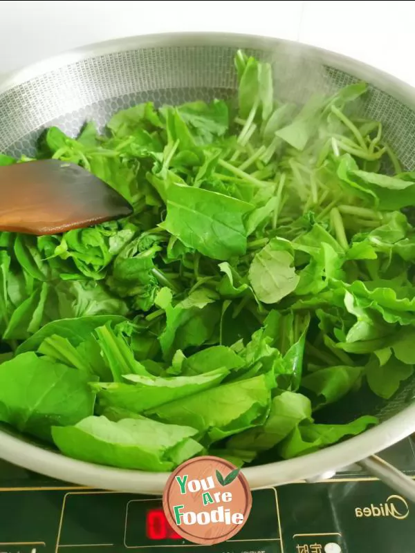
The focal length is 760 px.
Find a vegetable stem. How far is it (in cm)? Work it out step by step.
Location: (278, 200)
Endpoints: (273, 228), (283, 173)
Apparent size = √((283 − 273)² + (228 − 173)²) = 56 px
Physical size ≈ 4.9 cm
Depth = focal length × physical size / apparent size = 760 × 4.9 / 56 = 66.5 cm
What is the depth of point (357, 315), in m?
0.528
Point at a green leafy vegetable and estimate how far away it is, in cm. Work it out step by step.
Location: (128, 443)
Endpoints: (53, 437), (201, 448)
Apparent size = √((201 − 53)² + (448 − 437)²) = 148 px
Physical size ≈ 9.2 cm
Depth = focal length × physical size / apparent size = 760 × 9.2 / 148 = 47.2 cm
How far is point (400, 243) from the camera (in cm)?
58.5
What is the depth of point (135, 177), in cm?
67.5
